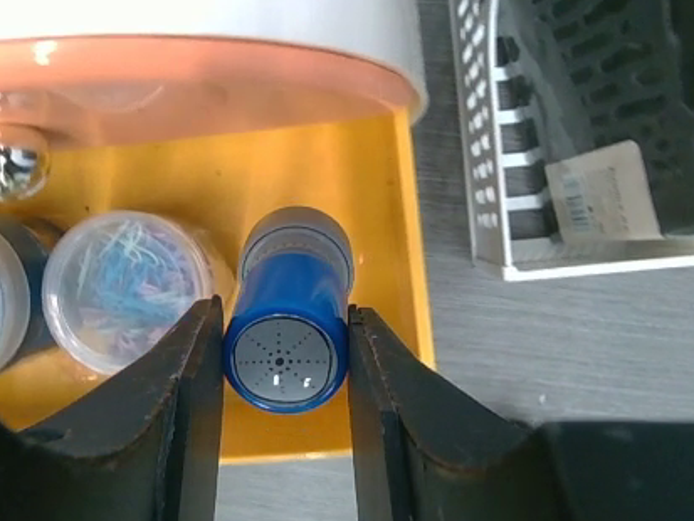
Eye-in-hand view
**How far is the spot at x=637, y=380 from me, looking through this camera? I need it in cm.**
Roughly 37.1 cm from the viewpoint.

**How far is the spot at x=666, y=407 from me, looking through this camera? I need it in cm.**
Roughly 37.1 cm from the viewpoint.

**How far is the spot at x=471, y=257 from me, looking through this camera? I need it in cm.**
Roughly 36.7 cm from the viewpoint.

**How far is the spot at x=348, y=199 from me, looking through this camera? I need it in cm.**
Roughly 26.8 cm from the viewpoint.

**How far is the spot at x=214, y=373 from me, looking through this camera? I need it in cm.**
Roughly 10.8 cm from the viewpoint.

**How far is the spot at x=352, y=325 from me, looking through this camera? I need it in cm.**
Roughly 13.5 cm from the viewpoint.

